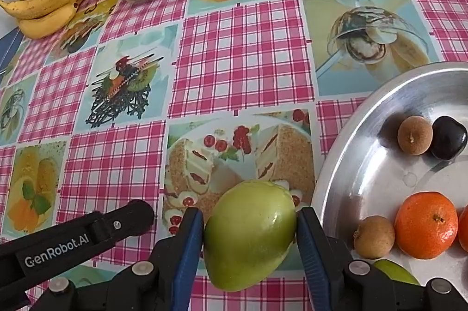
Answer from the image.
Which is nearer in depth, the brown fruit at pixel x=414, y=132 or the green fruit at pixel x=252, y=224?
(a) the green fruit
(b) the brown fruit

a

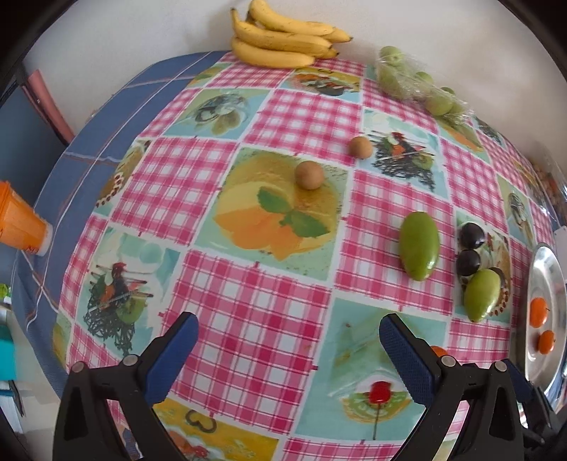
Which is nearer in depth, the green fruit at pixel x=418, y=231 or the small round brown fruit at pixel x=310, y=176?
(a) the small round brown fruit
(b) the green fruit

b

